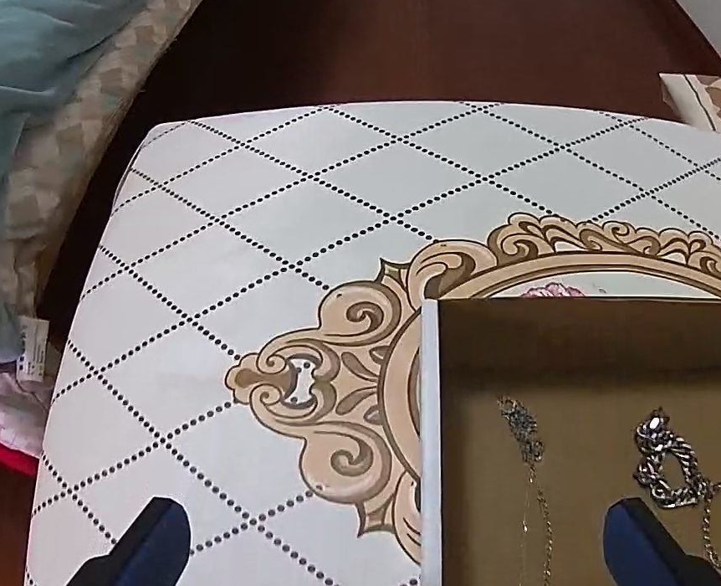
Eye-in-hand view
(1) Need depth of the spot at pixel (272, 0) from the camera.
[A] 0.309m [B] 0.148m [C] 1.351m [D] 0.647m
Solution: [C]
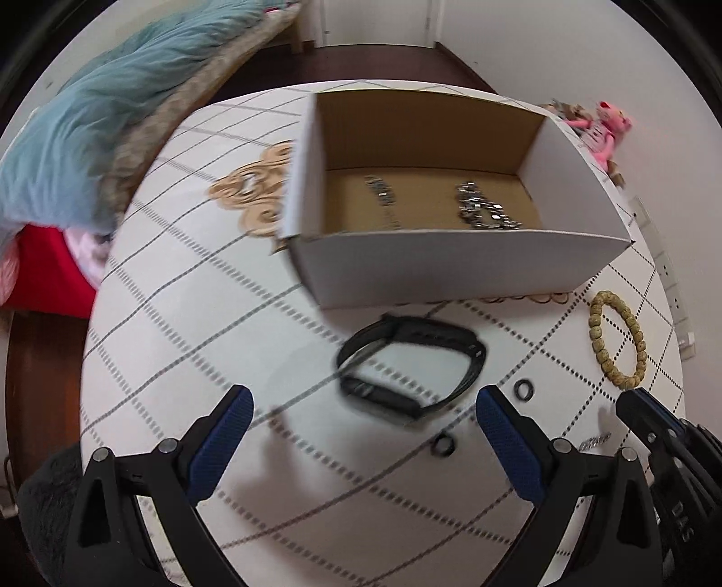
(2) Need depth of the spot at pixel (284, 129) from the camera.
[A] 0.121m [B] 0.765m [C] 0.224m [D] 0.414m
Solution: [C]
